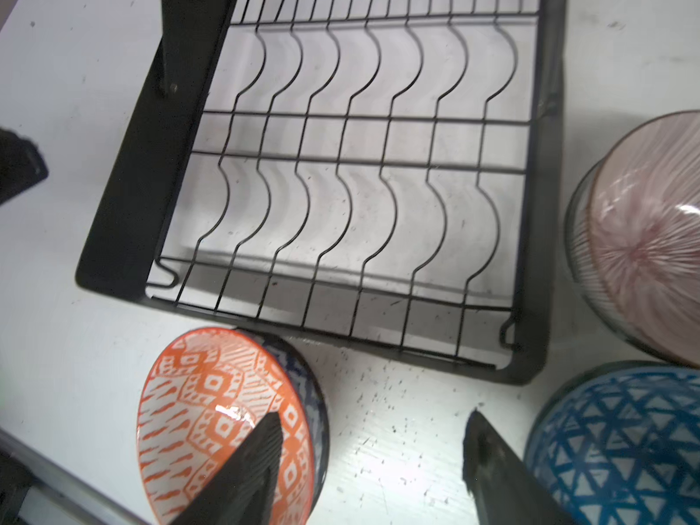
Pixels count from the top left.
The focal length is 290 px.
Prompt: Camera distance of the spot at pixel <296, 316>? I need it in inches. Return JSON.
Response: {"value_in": 9.2}

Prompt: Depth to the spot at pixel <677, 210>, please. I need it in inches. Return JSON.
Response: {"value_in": 6.1}

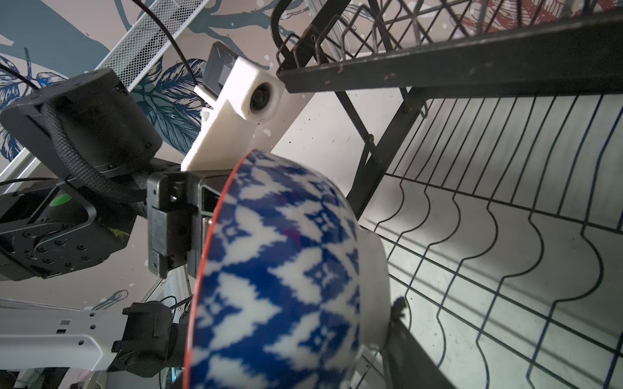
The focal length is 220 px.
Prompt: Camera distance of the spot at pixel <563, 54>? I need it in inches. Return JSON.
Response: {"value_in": 2.7}

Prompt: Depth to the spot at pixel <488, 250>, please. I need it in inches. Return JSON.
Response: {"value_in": 9.0}

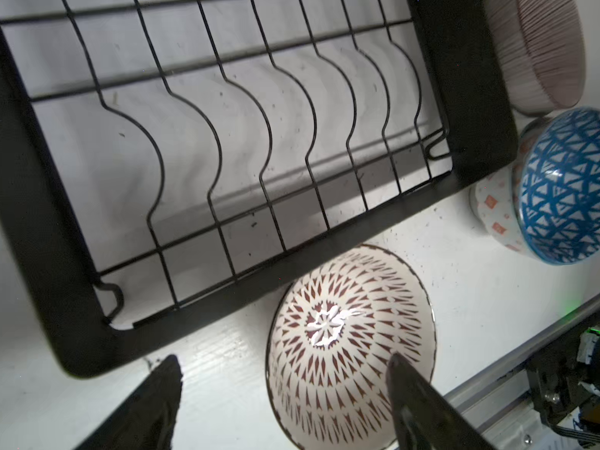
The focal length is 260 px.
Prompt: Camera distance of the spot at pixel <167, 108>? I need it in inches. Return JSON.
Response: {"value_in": 6.1}

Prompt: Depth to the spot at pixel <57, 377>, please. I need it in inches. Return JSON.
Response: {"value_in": 5.7}

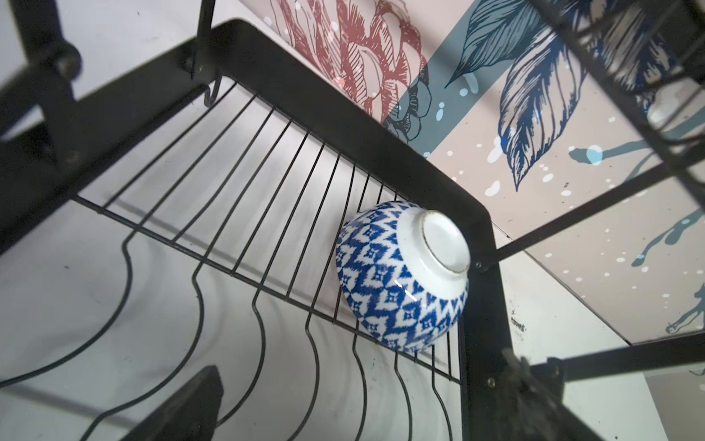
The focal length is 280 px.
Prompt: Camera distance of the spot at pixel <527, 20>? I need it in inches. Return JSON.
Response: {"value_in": 12.5}

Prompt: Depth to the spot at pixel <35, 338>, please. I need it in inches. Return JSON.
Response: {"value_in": 5.3}

